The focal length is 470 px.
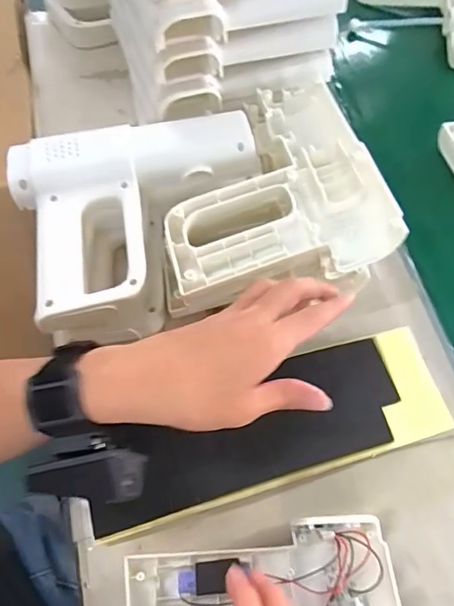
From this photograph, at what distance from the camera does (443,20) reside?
2.053ft

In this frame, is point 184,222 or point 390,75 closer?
point 184,222

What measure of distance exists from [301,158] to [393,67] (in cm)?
38.2

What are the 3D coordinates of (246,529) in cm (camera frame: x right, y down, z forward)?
(1.5, 17.7, 34.7)

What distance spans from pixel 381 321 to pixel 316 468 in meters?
0.15

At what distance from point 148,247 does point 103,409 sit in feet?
0.76

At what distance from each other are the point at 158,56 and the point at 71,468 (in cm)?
34.5

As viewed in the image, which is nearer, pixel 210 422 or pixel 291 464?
pixel 210 422

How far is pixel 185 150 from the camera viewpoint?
417 millimetres

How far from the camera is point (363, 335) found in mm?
406

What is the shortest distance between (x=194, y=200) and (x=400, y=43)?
1.539 ft

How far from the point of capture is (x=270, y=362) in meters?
0.28

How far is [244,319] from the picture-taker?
29.5 centimetres

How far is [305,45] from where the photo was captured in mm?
461

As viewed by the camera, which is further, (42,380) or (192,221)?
(192,221)

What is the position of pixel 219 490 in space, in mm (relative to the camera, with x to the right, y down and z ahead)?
(-6, 144, 345)

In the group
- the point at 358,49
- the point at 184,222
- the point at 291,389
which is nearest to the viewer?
the point at 291,389

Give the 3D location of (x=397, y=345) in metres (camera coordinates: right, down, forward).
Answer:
(0.152, 0.039, 0.405)

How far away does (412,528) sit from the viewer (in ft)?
1.10

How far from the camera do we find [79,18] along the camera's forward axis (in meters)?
0.61

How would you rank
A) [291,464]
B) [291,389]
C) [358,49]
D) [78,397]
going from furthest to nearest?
[358,49] > [291,464] > [291,389] > [78,397]

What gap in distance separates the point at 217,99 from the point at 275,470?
344 millimetres

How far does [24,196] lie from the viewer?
0.41 metres
